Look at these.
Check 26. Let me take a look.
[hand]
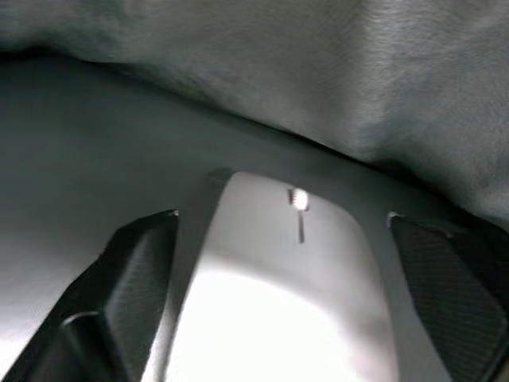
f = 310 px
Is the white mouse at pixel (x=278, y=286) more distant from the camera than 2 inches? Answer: Yes
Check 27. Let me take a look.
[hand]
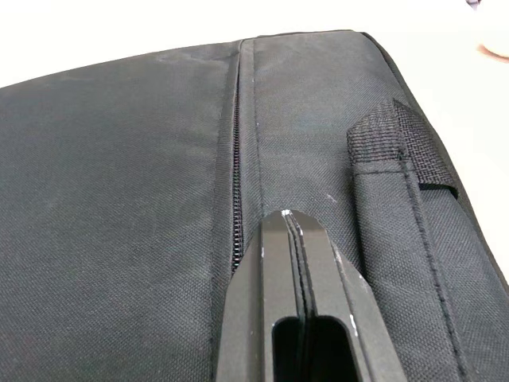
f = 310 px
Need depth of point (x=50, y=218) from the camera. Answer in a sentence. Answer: The camera is 5.1 inches from point (x=50, y=218).
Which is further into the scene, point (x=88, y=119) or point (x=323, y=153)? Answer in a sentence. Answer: Point (x=88, y=119) is further away.
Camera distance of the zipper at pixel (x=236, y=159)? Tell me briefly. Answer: Close to 5.2 inches.
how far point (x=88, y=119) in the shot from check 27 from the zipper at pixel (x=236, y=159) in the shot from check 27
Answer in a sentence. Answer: They're about 4.5 inches apart.
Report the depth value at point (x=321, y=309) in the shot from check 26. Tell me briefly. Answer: 3.1 inches or so.
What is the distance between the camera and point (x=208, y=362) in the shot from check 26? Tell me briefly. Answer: Roughly 2.7 inches.
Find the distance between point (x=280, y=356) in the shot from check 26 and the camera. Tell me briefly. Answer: 2.9 inches, roughly.
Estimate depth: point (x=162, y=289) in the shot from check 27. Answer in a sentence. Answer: The depth is 3.8 inches.
